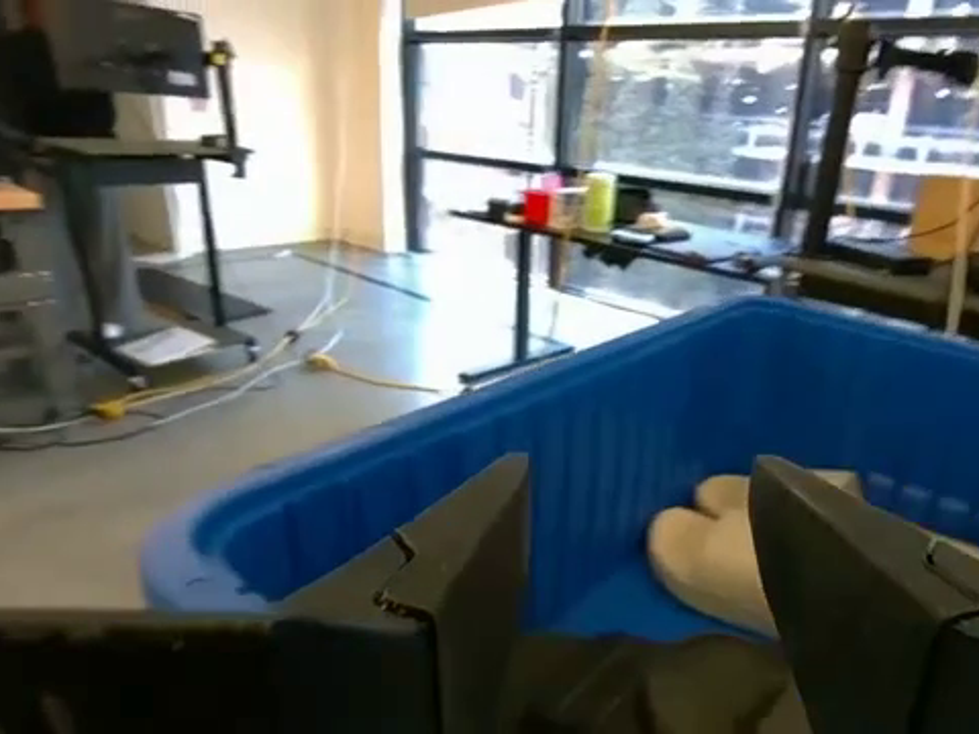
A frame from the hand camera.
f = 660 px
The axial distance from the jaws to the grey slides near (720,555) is 13.2 in.
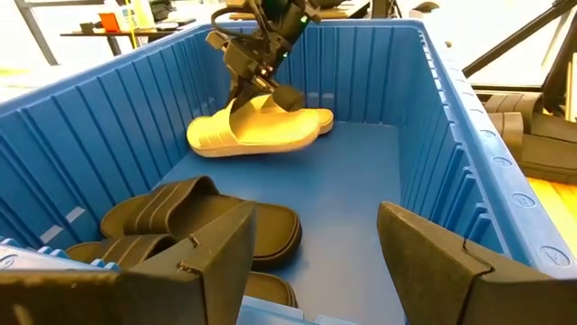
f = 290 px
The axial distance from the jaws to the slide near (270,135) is 13.3 in.
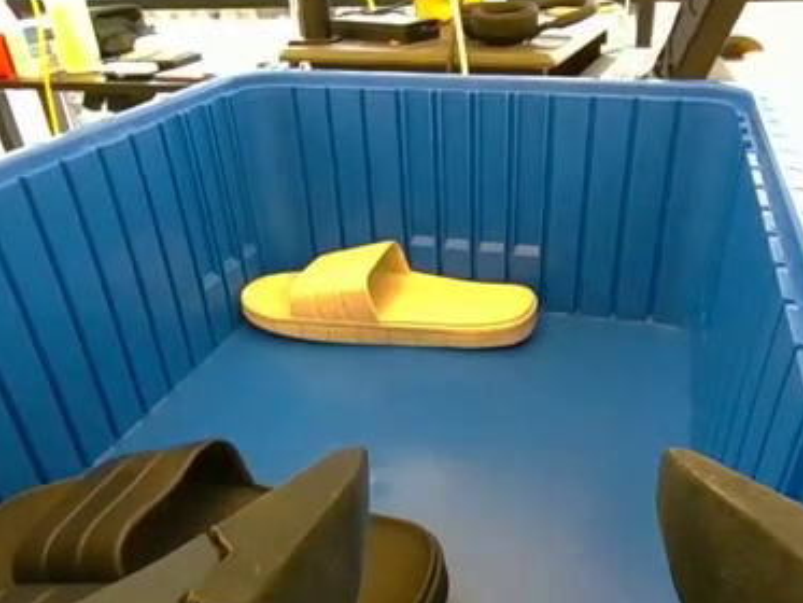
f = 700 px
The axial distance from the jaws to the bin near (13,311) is 10.9 in.
